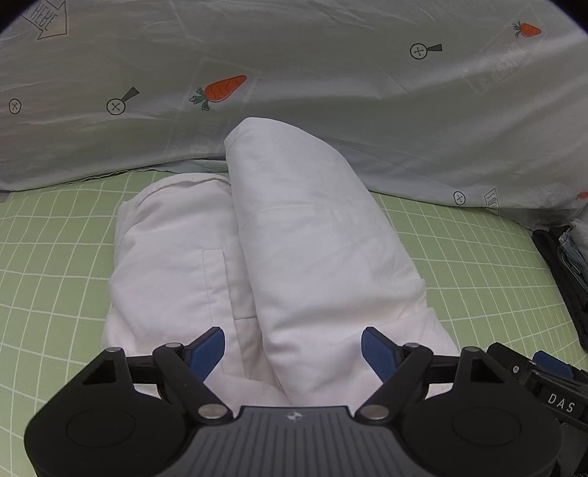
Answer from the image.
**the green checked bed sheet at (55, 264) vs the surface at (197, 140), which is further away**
surface at (197, 140)

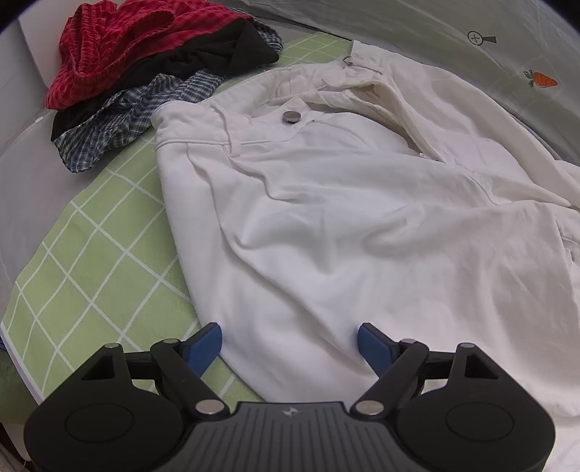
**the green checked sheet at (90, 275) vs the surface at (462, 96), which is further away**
surface at (462, 96)

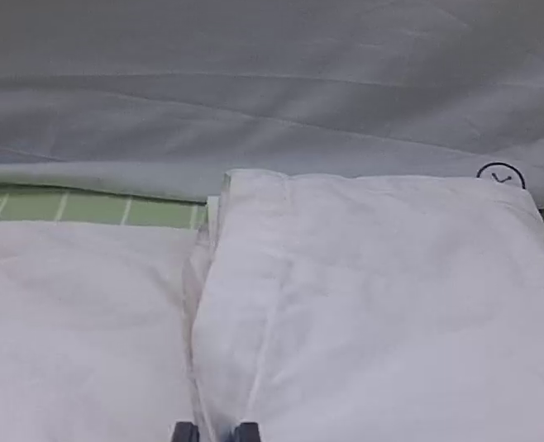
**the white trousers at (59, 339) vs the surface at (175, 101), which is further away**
surface at (175, 101)

